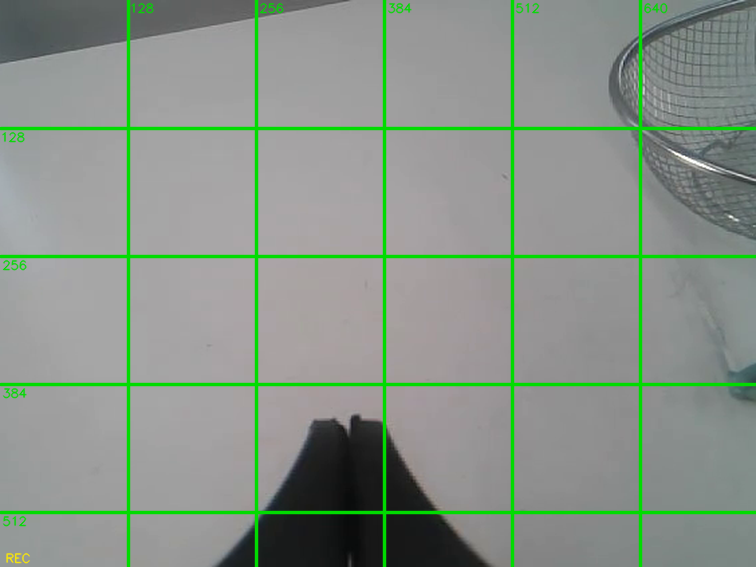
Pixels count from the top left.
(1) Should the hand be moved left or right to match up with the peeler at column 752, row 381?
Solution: Right
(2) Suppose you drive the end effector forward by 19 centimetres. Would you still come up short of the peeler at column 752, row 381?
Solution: No
